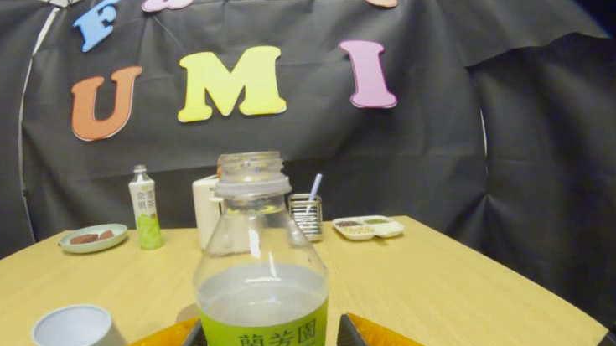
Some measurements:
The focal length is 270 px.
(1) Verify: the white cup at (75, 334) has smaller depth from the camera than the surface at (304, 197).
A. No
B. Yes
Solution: B
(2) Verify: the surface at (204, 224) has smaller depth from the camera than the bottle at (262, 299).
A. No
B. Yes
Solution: A
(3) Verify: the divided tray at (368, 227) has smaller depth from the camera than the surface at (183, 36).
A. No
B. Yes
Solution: B
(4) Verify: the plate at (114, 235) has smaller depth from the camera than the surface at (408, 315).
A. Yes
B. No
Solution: B
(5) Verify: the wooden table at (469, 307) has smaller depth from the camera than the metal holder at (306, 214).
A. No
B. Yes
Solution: B
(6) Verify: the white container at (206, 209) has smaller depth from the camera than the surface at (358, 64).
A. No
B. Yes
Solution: B
